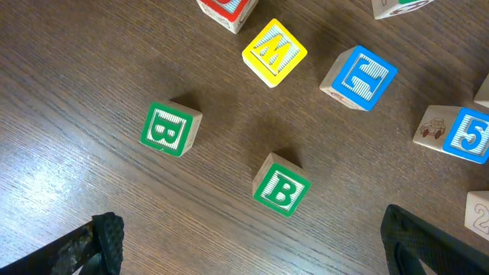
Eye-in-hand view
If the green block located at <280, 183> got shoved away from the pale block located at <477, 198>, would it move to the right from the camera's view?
no
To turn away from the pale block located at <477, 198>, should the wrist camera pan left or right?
left
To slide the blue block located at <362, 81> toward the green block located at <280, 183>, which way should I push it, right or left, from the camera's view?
left
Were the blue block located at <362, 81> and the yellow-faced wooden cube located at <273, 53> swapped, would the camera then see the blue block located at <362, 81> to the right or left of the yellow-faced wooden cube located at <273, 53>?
left
